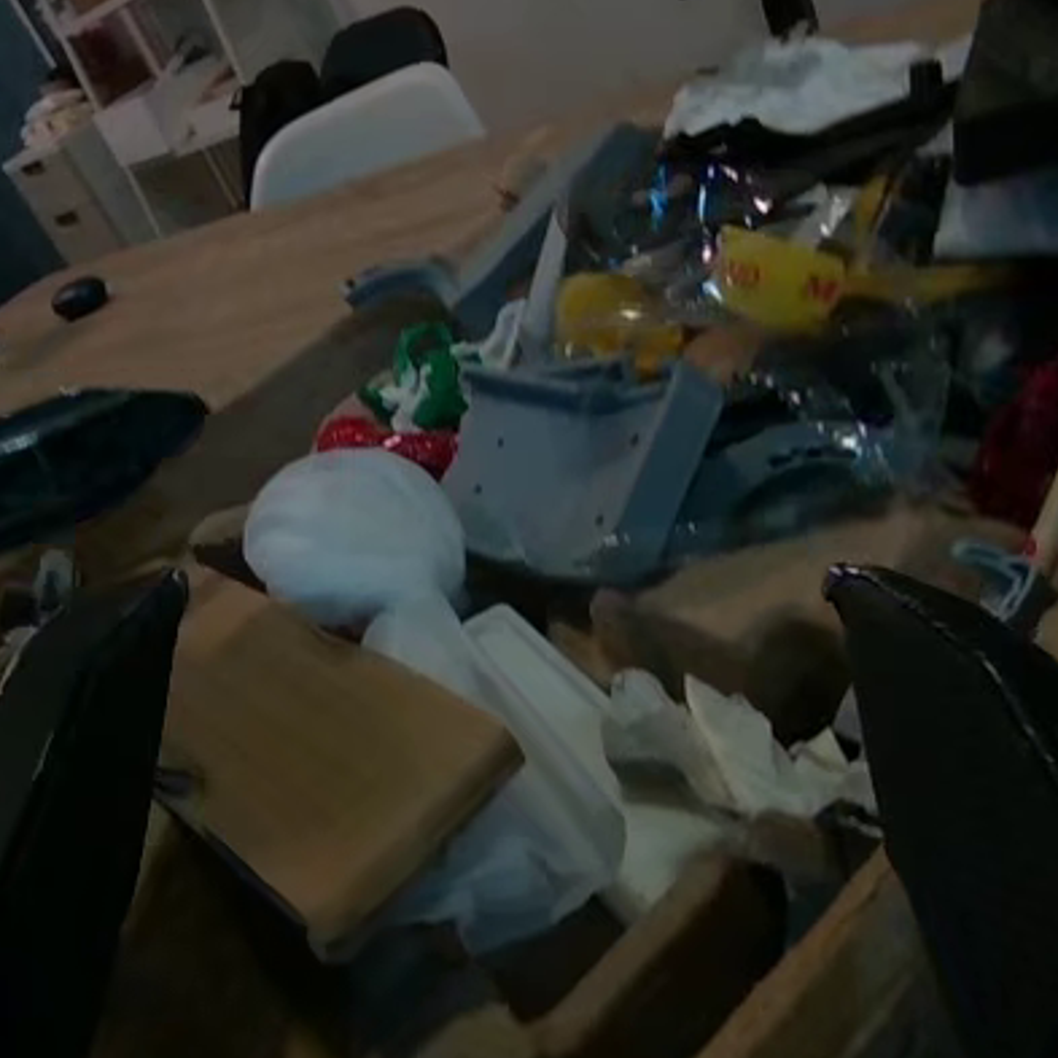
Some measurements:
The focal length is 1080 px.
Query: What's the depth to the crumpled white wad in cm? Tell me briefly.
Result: From the viewpoint of this photo, the crumpled white wad is 20.6 cm away.
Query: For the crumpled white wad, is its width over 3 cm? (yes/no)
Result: Yes.
